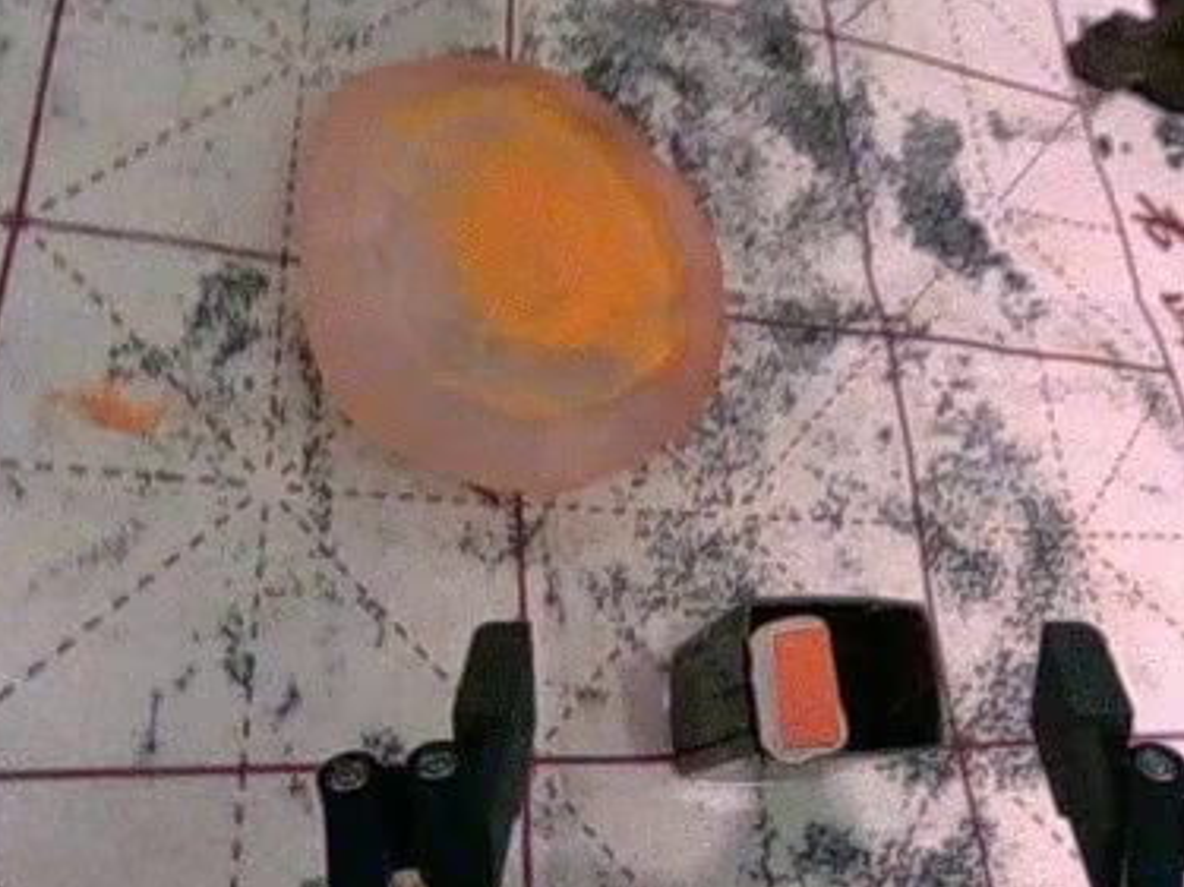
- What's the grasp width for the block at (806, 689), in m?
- roughly 0.013 metres
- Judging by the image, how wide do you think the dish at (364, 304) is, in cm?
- roughly 9.2 centimetres
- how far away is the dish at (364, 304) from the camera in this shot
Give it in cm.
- Looks like 24.7 centimetres.
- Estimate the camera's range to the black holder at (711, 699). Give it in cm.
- The depth is 23.5 centimetres.
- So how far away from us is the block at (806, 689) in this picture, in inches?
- Roughly 7.2 inches from the viewpoint.
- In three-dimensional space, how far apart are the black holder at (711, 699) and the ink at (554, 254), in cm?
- Somewhere around 9.7 centimetres.
